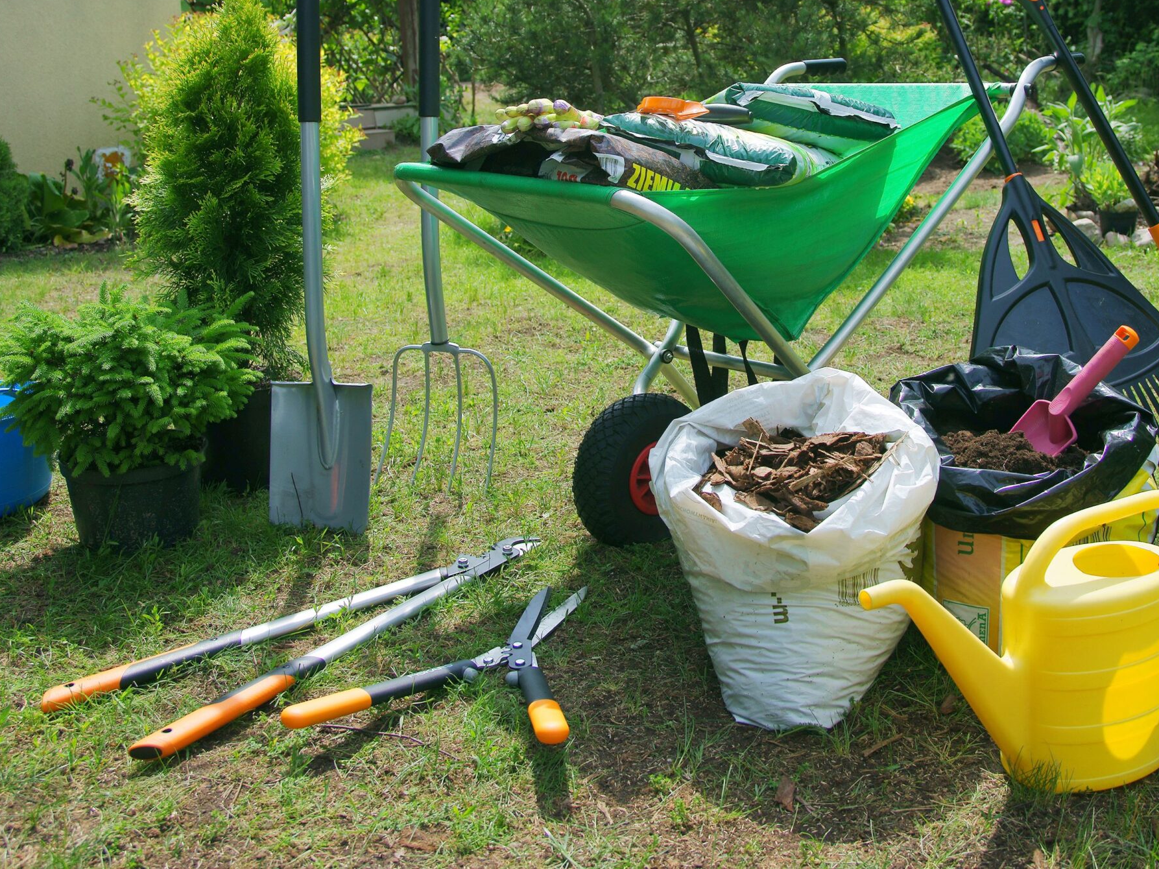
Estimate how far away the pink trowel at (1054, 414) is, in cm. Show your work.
Opposite edges: (1138, 335), (1030, 444)
Real span ≈ 28.2 cm
Apparent span = sqrt((1138 - 1030)^2 + (444 - 335)^2) = 153 px
Focal length ≈ 1120 px
Distance from the camera = focal length * real span / apparent span = 1120 * 28.2 / 153 = 206.4 cm
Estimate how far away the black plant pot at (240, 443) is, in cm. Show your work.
Opposite edges: (260, 384), (257, 488)
Real span ≈ 26.2 cm
Apparent span = sqrt((260 - 257)^2 + (488 - 384)^2) = 104 px
Distance from the camera = focal length * real span / apparent span = 1120 * 26.2 / 104 = 282.2 cm
